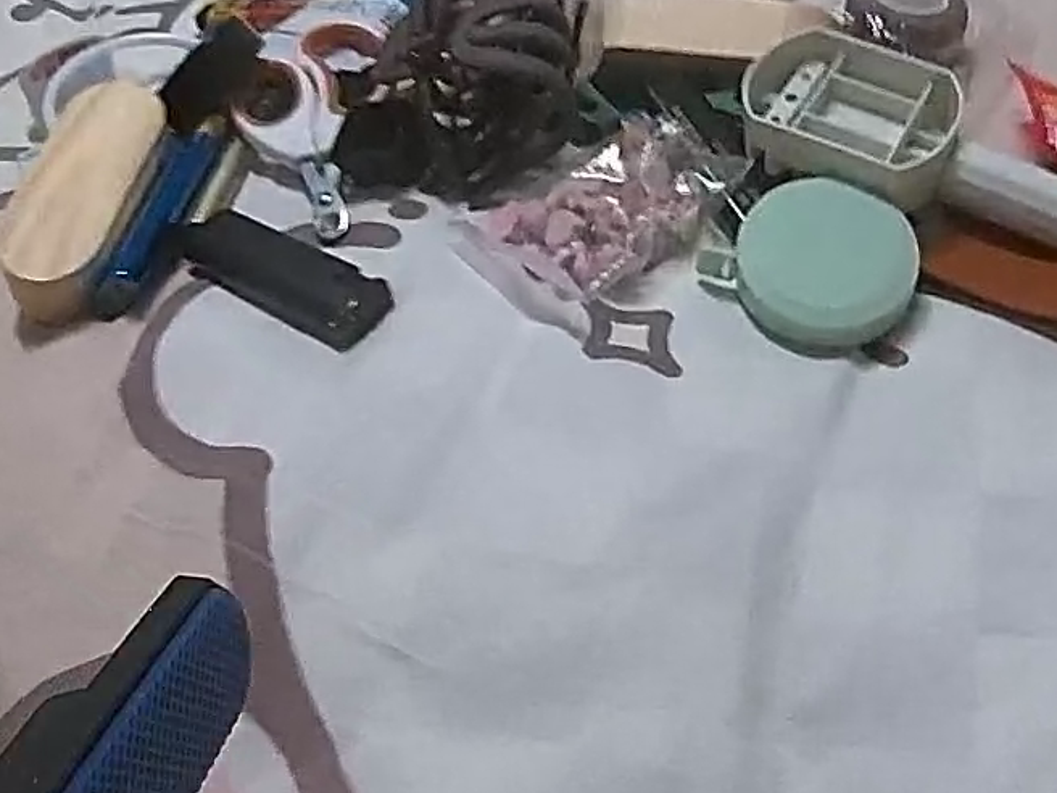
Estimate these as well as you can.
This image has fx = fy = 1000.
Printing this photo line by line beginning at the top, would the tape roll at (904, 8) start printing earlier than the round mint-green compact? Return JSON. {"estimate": "yes"}
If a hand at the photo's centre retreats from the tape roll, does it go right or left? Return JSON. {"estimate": "left"}
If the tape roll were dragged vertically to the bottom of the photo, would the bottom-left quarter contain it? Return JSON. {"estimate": "no"}
